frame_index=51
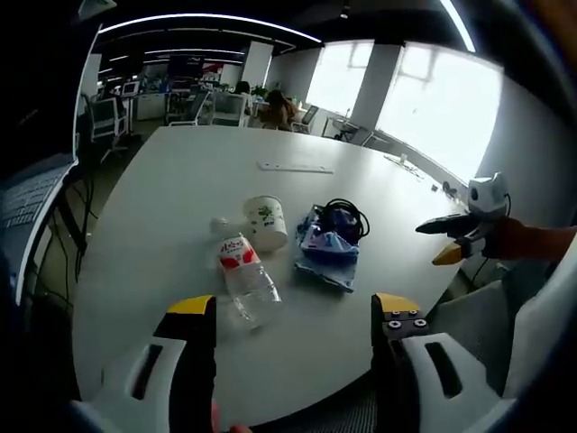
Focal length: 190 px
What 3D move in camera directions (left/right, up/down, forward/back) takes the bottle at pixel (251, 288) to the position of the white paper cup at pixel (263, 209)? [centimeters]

0.0 centimetres to the right; 9.4 centimetres up; 10.3 centimetres forward

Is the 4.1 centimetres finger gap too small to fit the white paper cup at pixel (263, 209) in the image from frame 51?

Yes

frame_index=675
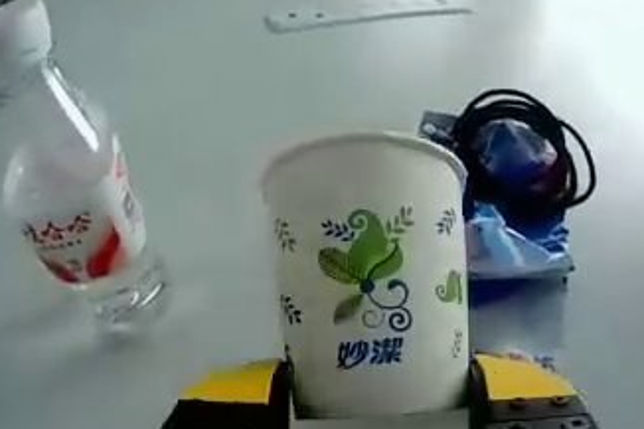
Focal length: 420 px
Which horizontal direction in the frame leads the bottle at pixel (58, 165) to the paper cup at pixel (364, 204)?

Right

